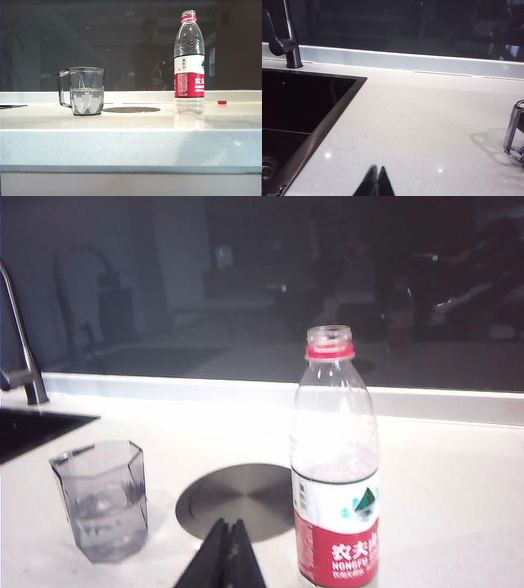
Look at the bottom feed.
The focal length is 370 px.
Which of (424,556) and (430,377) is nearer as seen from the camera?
(424,556)

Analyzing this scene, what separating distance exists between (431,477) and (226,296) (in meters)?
0.491

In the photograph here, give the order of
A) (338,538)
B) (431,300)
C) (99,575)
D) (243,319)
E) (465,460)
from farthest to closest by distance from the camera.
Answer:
(243,319) → (431,300) → (465,460) → (99,575) → (338,538)

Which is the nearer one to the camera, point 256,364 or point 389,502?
point 389,502

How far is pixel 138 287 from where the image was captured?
31.70 inches

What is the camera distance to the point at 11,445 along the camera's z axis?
0.664 metres

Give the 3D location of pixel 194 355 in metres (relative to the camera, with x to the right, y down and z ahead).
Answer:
(-0.158, -0.077, 0.811)

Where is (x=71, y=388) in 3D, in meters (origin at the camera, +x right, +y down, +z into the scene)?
(-0.493, -0.004, 0.947)

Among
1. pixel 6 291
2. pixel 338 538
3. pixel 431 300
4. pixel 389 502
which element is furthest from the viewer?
pixel 6 291

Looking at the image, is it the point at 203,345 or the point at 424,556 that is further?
the point at 203,345

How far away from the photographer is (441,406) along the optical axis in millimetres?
642

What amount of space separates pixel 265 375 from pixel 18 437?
1.578ft

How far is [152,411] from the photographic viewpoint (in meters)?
0.797

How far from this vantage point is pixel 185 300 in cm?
77.6

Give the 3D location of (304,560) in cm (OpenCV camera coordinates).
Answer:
(2.9, 12.9, 28.4)

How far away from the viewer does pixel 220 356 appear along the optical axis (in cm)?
78.8

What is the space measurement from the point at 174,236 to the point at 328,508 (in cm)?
65.8

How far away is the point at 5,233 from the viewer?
34.90 inches

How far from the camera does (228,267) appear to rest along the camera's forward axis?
71.9cm

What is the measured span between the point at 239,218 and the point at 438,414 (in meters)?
0.497

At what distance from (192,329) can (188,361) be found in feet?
0.243

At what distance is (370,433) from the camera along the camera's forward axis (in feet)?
0.854

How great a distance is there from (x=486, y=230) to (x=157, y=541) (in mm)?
621
